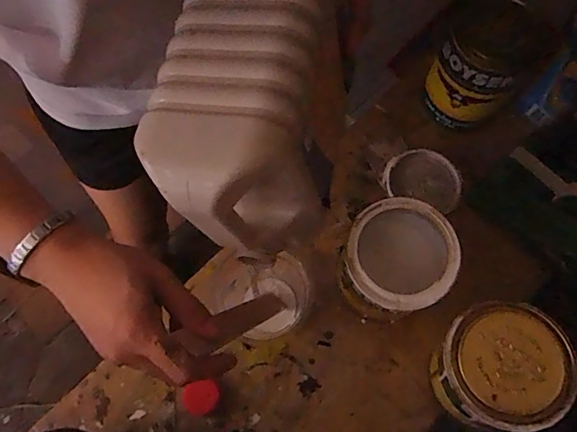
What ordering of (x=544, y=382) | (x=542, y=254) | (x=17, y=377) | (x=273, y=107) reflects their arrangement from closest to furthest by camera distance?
(x=273, y=107), (x=544, y=382), (x=542, y=254), (x=17, y=377)

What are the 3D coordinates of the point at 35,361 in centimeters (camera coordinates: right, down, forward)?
(-63.0, 36.1, 117.6)

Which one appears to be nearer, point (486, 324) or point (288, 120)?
point (288, 120)

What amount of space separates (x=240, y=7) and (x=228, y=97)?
0.232 feet

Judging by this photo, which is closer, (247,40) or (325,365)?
(247,40)

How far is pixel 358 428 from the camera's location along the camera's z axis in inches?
19.29

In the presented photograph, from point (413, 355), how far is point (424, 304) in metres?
0.129

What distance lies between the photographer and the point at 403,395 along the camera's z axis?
49.8cm

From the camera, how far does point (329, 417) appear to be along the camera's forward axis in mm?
493

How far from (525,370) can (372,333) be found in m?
0.178

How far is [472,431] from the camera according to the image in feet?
1.545

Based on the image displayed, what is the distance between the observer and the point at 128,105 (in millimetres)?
517

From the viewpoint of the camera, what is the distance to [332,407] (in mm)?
496

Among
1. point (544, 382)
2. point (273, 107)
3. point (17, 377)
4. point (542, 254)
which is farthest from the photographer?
point (17, 377)

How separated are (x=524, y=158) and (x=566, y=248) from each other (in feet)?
0.341

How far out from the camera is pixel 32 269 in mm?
335

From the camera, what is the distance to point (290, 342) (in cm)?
51.7

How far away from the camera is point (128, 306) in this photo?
1.026ft

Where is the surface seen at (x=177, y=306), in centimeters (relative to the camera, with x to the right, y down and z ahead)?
(-8.0, 6.5, 33.5)

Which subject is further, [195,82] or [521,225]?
[521,225]

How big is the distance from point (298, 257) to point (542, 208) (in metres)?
0.272

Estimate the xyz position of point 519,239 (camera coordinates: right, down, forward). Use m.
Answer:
(0.260, 0.026, 0.504)

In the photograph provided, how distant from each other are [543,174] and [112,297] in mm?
432
